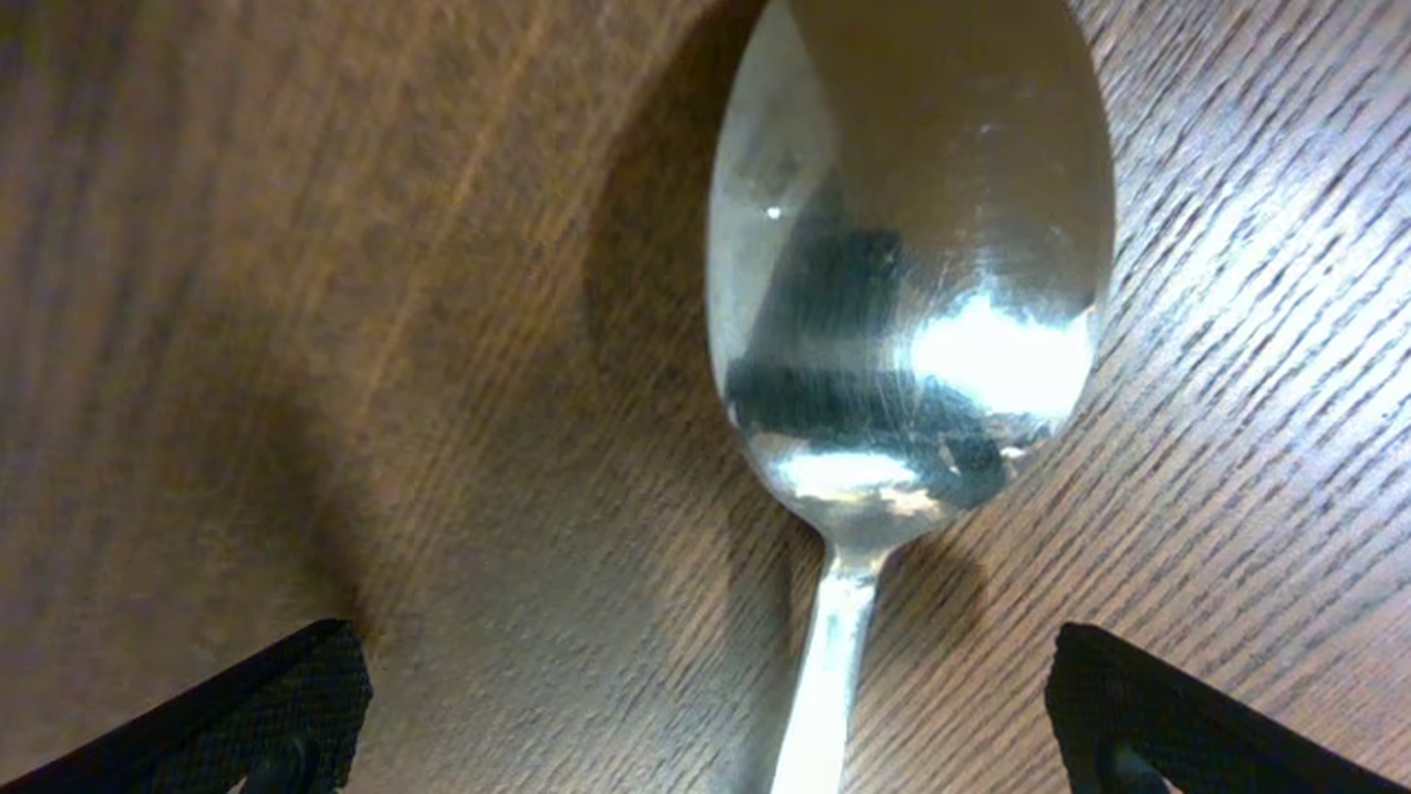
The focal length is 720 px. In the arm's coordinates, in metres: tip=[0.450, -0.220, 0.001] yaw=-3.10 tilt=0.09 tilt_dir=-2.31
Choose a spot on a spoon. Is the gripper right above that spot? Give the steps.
Spoon: at (909, 267)
Spot straight below the gripper: (695, 622)
Offset right in the picture ≈ 0.021 m
Offset up in the picture ≈ 0.053 m
Picture right, in the arm's axes = (cos(yaw), sin(yaw)) = (cos(-3.10), sin(-3.10)) = (-0.999, -0.042)
Picture up, in the arm's axes = (-sin(yaw), cos(yaw)) = (0.042, -0.999)
Move = offset right × picture right + offset up × picture up = 0.021 × (-0.999, -0.042) + 0.053 × (0.042, -0.999) = (-0.019, -0.054) m
Target = tip + move = (0.450, -0.220) + (-0.019, -0.054) = (0.431, -0.274) m
Distance to move = √((-0.019)² + (-0.054)²) = 0.057 m
Lined up (within 0.02 m)? 0.057 ≥ 0.02, so no
